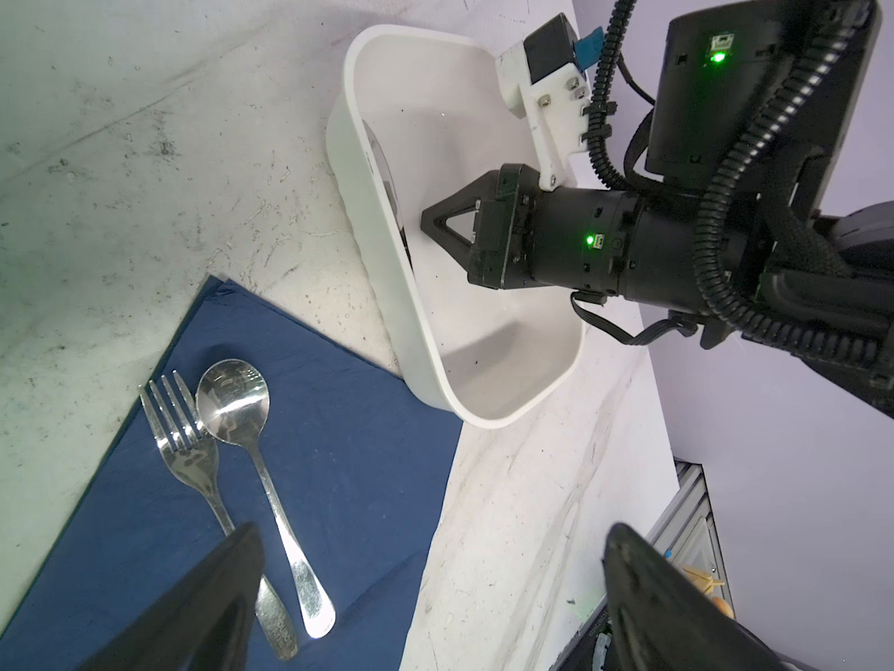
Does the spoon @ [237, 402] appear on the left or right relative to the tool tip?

The spoon @ [237, 402]? left.

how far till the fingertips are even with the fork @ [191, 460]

The fork @ [191, 460] is 3.5 inches ahead.

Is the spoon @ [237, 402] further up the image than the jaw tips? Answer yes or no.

Yes.

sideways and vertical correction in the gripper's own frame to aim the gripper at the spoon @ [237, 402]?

Shift 4.2 inches left and 1.4 inches down.

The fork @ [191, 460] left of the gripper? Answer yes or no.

yes

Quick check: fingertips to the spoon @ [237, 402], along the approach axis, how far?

Something like 4.2 inches.

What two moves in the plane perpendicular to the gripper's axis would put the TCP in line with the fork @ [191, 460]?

Shift 5.0 inches left and 2.3 inches down.

